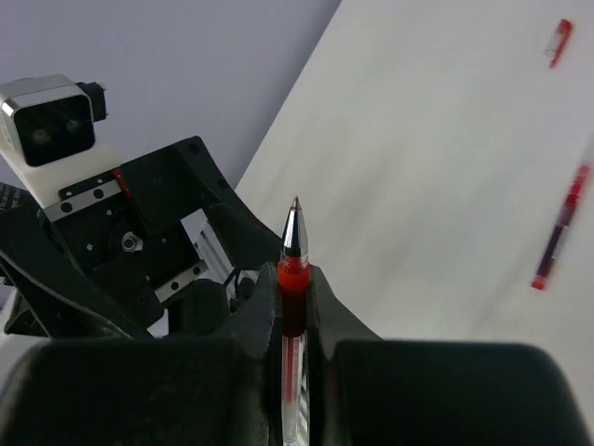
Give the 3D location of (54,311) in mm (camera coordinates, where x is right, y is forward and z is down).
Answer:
(-133, 194, 46)

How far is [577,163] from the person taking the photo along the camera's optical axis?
0.32 meters

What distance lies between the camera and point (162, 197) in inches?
9.54

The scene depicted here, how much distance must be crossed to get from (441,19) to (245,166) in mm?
432

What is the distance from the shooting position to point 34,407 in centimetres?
3.1

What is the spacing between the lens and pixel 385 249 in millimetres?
432

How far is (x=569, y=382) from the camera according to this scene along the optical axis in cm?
3.2

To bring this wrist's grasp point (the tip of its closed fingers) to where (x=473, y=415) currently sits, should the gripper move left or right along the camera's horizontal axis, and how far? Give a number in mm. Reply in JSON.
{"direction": "right", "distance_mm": 16}

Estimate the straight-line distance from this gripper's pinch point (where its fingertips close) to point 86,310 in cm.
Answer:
10.5

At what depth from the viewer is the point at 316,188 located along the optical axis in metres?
0.55

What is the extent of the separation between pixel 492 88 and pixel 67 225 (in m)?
0.42

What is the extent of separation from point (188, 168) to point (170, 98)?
1.417 feet

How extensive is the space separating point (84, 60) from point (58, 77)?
39.4 cm

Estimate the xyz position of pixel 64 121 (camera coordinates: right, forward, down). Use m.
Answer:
(-0.133, 0.202, -0.060)

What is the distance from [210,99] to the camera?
64.6 centimetres

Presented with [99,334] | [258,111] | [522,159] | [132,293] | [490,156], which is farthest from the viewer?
[258,111]

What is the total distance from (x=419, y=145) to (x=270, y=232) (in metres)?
0.28

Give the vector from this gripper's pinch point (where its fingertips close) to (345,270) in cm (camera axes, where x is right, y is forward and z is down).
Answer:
(5.9, 31.7, 3.7)

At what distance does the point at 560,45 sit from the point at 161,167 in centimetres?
39.3

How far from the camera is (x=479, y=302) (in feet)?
1.12

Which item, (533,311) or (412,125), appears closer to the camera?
(533,311)

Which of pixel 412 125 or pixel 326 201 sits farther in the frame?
pixel 326 201

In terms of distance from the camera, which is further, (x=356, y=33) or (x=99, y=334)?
(x=356, y=33)

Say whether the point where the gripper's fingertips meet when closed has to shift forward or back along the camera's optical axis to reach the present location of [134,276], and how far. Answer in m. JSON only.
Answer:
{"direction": "forward", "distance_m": 0.080}

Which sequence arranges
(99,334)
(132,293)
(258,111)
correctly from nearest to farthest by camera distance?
(99,334)
(132,293)
(258,111)

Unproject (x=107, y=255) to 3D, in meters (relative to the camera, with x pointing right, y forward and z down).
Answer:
(-0.119, 0.222, 0.018)

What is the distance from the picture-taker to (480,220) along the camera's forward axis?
0.36m
